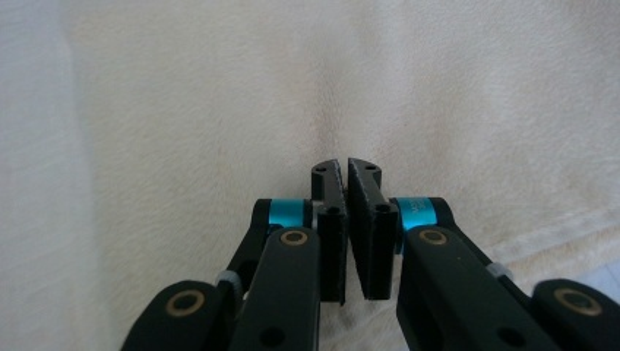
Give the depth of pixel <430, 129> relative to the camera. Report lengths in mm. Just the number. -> 154
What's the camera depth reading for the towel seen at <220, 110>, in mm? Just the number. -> 162
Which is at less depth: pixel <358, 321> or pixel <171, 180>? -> pixel <358, 321>
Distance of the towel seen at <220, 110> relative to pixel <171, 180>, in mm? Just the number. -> 42
